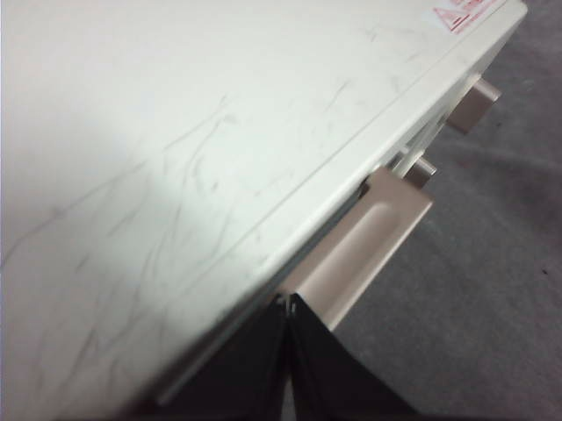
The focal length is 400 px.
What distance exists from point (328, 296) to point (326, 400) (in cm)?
6.6

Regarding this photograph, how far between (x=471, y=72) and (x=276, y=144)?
0.410ft

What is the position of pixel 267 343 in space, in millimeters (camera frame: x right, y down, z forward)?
(-5, 30, 89)

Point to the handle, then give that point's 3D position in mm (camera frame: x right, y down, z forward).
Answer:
(369, 246), at (30, 13, 147)

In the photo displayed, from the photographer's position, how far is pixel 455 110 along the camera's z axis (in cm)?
25.3

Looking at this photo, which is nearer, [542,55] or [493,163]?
[493,163]

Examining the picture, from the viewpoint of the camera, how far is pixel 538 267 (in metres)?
0.386

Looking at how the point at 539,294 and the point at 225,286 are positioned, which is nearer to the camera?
the point at 225,286

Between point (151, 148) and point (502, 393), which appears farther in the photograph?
point (502, 393)

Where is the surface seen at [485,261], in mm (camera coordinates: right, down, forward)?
(187, 48, 380)

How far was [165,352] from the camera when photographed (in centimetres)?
10.7

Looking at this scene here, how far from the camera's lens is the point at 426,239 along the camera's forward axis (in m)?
0.383

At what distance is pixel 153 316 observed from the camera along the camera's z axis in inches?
4.35

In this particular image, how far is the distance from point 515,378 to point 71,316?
348mm

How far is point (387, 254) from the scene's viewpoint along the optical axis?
146mm

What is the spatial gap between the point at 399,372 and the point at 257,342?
0.264 m

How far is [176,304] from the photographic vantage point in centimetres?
11.3

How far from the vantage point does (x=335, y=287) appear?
0.449 feet
